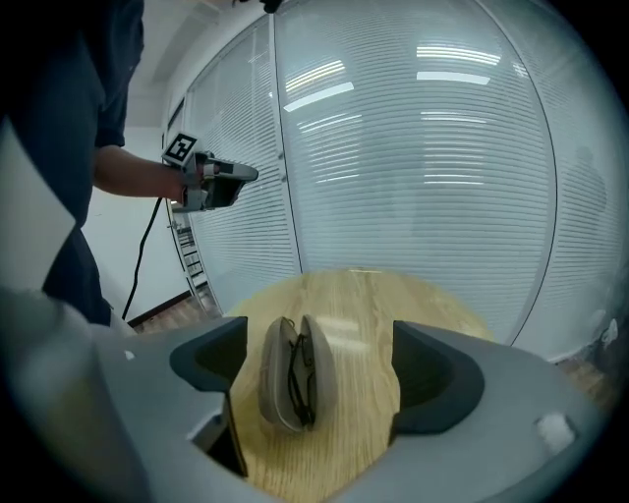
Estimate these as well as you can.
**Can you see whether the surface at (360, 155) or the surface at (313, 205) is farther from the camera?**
the surface at (313, 205)

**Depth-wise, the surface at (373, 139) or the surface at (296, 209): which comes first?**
the surface at (373, 139)

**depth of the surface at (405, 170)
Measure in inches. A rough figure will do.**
about 16 in

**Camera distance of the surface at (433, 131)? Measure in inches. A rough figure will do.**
about 13 in

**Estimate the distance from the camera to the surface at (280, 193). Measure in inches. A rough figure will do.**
about 25 in

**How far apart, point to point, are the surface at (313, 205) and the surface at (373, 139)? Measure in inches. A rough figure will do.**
about 13 in

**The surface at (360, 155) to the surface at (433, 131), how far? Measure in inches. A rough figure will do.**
about 10 in

